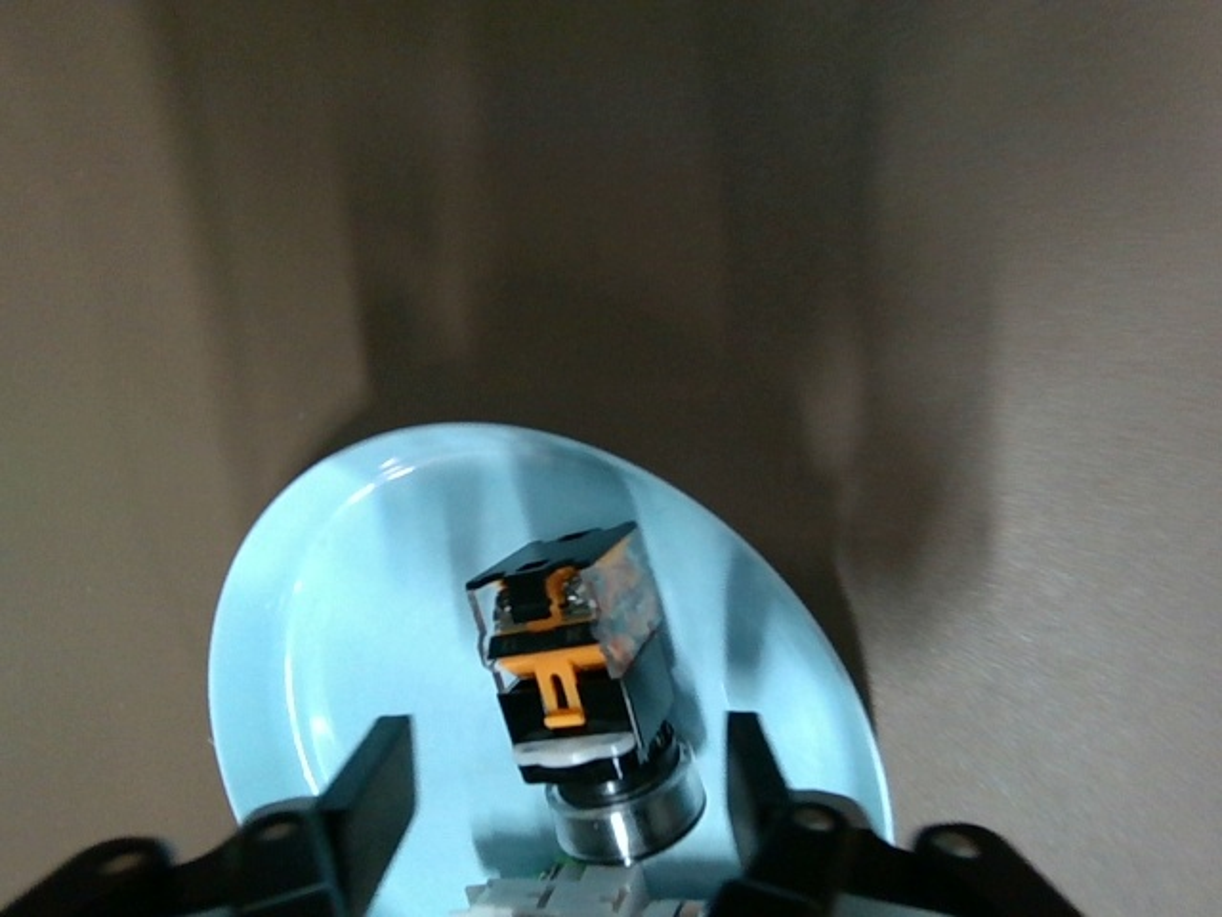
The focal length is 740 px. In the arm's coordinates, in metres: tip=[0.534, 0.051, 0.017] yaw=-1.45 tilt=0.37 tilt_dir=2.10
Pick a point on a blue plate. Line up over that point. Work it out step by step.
Blue plate: pixel (346, 629)
Going straight down, the gripper lands at: (571, 746)
Gap right in the image ≈ -0.076 m
Gap up in the image ≈ 0.008 m
Image right, in the arm's axes = (cos(yaw), sin(yaw)) = (cos(-1.45), sin(-1.45)) = (0.121, -0.993)
Image up, in the arm's axes = (-sin(yaw), cos(yaw)) = (0.993, 0.121)
Move = gap right * image right + gap up * image up = -0.076 * (0.121, -0.993) + 0.008 * (0.993, 0.121) = (-0.001, 0.076) m
Goal = tip + move = (0.534, 0.051) + (-0.001, 0.076) = (0.533, 0.127) m
Length of the move = sqrt((-0.001)^2 + 0.076^2) = 0.076 m
Lined up to begin with (within 0.02 m)? 0.076 >= 0.02, so no
